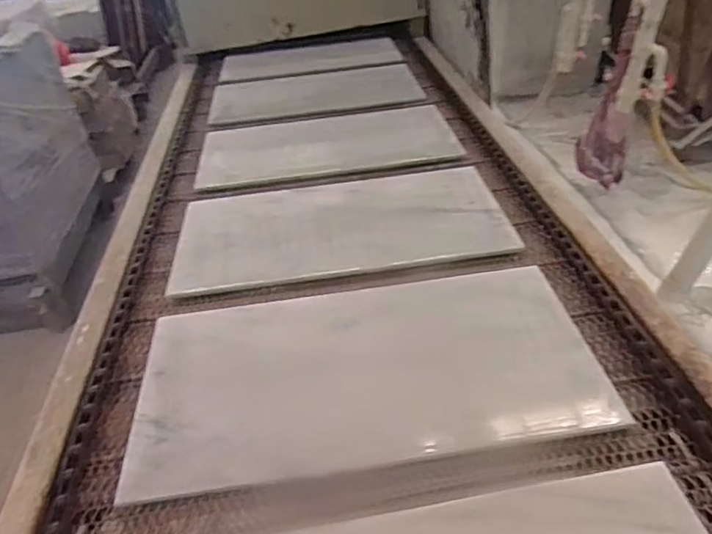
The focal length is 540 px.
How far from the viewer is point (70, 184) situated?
191.3 centimetres

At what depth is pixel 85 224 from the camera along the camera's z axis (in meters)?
1.992

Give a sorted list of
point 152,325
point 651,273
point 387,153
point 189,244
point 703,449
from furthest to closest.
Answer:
point 651,273, point 387,153, point 189,244, point 152,325, point 703,449

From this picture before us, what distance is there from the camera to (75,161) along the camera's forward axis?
195.5 centimetres

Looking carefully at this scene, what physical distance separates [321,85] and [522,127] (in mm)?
1435

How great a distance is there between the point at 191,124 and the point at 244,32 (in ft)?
1.617

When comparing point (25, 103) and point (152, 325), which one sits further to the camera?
point (25, 103)

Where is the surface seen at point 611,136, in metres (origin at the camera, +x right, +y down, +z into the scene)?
(0.978, -0.503, 2.071)

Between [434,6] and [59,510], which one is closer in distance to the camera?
[59,510]

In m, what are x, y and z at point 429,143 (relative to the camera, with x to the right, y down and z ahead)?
(0.167, -0.279, 1.219)

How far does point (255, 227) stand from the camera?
0.991m

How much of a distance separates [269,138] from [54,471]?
854 millimetres

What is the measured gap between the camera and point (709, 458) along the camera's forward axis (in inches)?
23.79

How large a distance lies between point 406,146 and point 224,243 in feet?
1.651

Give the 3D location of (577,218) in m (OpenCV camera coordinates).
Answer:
(0.394, -0.087, 0.961)

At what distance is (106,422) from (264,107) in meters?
0.986

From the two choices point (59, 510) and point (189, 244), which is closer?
point (59, 510)

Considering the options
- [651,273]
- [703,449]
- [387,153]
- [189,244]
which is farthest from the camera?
[651,273]

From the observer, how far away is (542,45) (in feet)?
8.608

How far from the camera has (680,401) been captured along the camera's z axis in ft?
2.158

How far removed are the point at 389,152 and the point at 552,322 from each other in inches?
23.99

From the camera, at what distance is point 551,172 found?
7.868ft

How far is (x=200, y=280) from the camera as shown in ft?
2.902
